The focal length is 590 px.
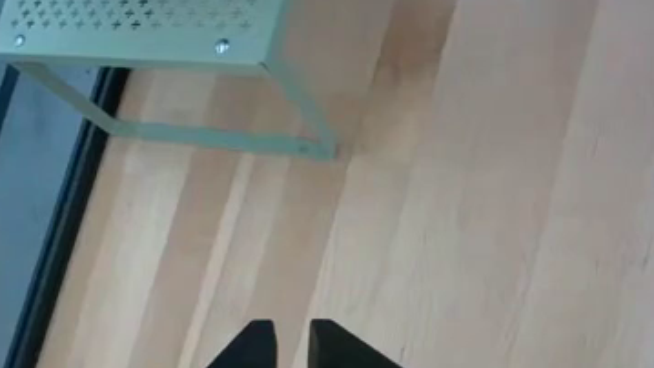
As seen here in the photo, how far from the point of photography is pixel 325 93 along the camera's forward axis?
0.49 meters

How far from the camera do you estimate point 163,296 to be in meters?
0.47

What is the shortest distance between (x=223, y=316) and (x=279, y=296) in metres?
0.05

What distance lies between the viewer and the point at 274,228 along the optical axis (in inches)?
18.25

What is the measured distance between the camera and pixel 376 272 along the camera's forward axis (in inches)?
16.90

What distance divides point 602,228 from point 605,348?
0.07 meters

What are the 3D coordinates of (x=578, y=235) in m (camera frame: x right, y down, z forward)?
(0.156, 0.034, 0.399)

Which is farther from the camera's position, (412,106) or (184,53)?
(412,106)

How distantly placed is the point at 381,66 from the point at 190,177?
0.592 feet

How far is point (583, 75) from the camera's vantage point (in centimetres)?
43.0

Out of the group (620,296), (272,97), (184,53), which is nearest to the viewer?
(184,53)

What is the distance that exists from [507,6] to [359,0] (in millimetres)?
112

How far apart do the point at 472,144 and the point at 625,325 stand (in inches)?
5.87

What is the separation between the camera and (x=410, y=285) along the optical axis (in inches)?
16.52

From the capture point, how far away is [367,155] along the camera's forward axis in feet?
1.50

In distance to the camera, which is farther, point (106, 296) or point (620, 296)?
point (106, 296)

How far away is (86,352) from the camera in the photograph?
0.48 m

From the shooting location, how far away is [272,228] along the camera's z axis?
46.4 centimetres

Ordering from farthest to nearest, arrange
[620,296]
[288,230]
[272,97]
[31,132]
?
[31,132] → [272,97] → [288,230] → [620,296]

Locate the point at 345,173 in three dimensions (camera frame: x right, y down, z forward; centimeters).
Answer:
(1.2, -0.7, 46.0)

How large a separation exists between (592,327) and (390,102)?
20.6 centimetres

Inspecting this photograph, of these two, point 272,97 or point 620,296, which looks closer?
point 620,296

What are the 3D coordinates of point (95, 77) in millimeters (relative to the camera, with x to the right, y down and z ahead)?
(-221, -102, 547)
